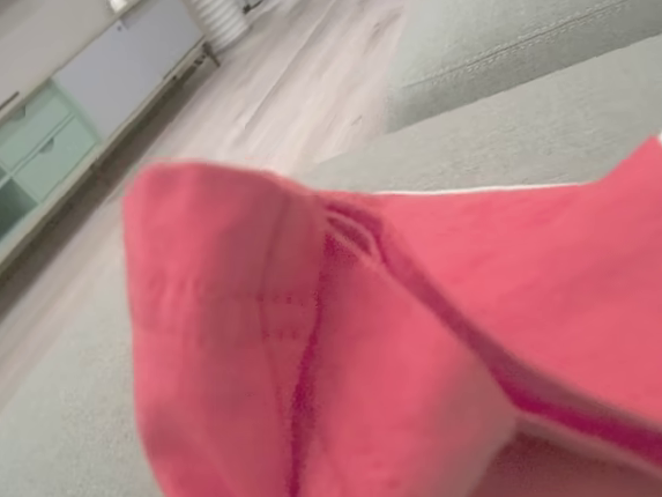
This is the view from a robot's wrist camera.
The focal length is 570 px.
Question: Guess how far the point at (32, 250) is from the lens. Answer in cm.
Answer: Roughly 241.7 centimeters.

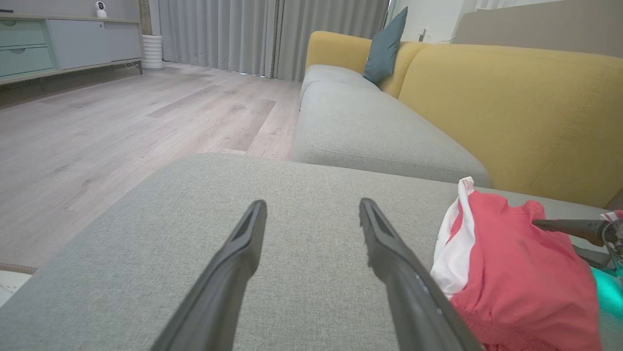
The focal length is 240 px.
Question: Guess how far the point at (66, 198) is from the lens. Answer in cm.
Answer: Roughly 77.9 centimeters.

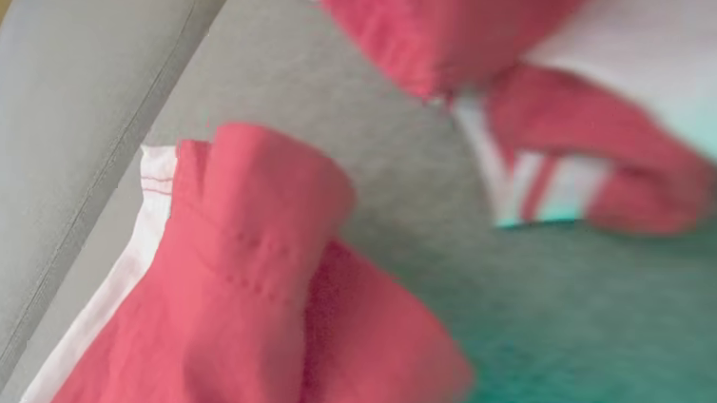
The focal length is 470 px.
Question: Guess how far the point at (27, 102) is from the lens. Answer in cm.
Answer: Roughly 65.1 centimeters.

